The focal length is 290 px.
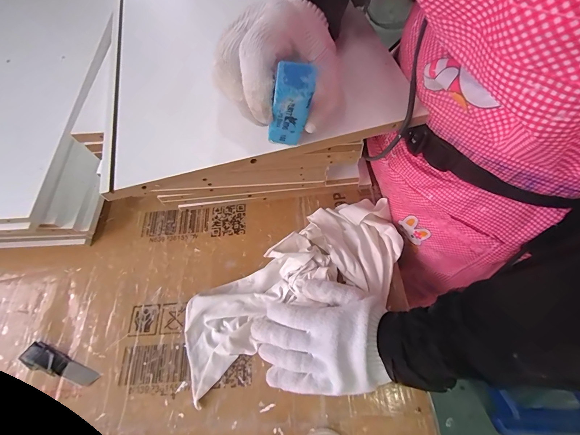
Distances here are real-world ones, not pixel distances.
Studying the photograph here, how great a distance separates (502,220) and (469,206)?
3.1 cm

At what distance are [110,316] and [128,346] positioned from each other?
0.167 feet

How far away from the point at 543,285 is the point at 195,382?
33.8 cm

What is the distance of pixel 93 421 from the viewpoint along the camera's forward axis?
322mm

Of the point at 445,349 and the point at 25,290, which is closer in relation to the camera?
the point at 445,349

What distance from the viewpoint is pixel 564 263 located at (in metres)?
0.167

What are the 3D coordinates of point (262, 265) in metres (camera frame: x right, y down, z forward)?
(-0.037, 0.065, 0.393)

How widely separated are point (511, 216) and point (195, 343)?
0.367 meters

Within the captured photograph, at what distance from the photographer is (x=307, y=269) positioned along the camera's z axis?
359 mm

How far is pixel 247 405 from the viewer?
0.321 metres

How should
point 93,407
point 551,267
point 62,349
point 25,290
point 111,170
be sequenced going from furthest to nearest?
1. point 25,290
2. point 62,349
3. point 93,407
4. point 111,170
5. point 551,267

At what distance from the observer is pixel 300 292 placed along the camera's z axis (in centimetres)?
34.4

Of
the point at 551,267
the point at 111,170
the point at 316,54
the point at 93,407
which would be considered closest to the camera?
the point at 551,267

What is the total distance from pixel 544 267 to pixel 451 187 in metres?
0.128

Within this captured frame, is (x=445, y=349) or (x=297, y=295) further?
(x=297, y=295)

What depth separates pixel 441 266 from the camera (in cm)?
37.6

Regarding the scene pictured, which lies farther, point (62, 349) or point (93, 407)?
point (62, 349)

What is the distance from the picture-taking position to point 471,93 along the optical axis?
19.2cm

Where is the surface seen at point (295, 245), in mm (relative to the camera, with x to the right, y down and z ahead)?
(7, 34, 356)

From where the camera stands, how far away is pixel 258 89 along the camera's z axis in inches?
7.50

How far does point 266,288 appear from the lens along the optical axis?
1.216 ft

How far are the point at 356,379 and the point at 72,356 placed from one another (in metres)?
0.339

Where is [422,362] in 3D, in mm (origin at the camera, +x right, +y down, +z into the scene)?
(112, 123, 247)
